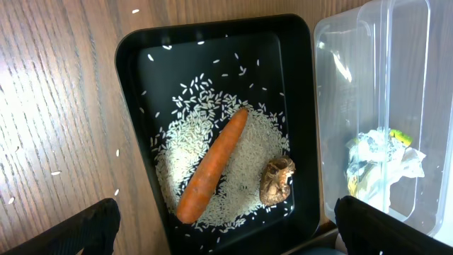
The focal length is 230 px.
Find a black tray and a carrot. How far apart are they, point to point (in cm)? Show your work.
Black tray: at (270, 39), depth ≈ 25.8 cm
Carrot: at (199, 191), depth ≈ 23.4 cm
Gap in the image plane ≈ 18.1 cm
Depth gap = 25.8 - 23.4 = 2.4 cm
Straight-line distance = sqrt(gap in the image plane^2 + depth gap^2) = sqrt(18.1^2 + 2.4^2) = 18.3 cm
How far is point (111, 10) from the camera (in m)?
0.194
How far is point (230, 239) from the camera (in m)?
0.293
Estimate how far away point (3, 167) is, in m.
0.188
